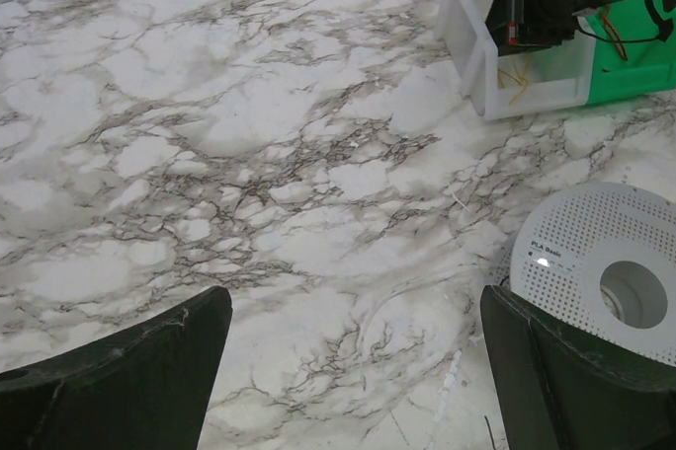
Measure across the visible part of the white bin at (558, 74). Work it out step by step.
Physical size: about 15.0 cm
Edges: (450, 55), (591, 72)
Apparent size = sqrt((591 - 450)^2 + (72 - 55)^2) = 142 px
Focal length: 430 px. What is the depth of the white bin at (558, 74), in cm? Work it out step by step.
Distance from the camera = focal length * physical size / apparent size = 430 * 15.0 / 142 = 45.4 cm
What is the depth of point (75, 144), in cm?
40.5
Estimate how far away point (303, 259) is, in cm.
38.2
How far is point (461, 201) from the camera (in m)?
0.423
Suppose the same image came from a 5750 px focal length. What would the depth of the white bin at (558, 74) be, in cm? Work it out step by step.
Distance from the camera = focal length * physical size / apparent size = 5750 * 15.0 / 142 = 607.4 cm
